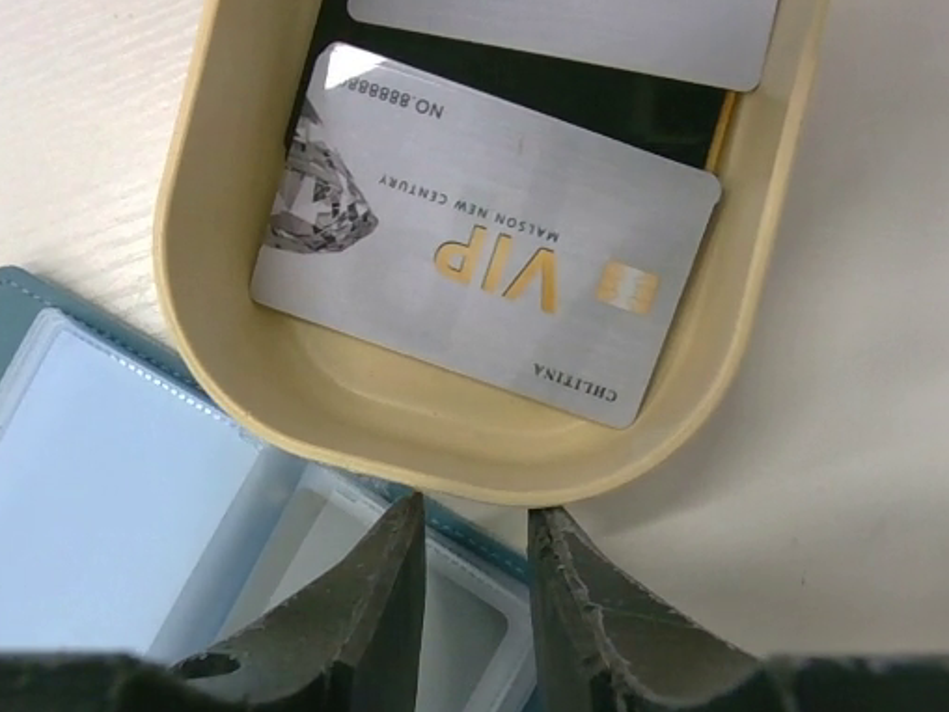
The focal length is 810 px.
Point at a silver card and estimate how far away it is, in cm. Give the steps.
Position in the image: (483, 241)
Edge pixels: (287, 168), (675, 305)
Apparent span = √((675 − 287)² + (305 − 168)²) = 411 px
Actual span ≈ 8.4 cm
Depth = focal length × actual span ÷ apparent span = 810 × 8.4 ÷ 411 = 16.6 cm
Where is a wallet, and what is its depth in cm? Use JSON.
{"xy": [94, 524], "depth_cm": 17.5}
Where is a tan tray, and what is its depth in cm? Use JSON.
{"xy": [345, 403], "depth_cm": 16.6}
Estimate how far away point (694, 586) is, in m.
0.173
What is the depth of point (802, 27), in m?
0.146
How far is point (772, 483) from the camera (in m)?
0.171
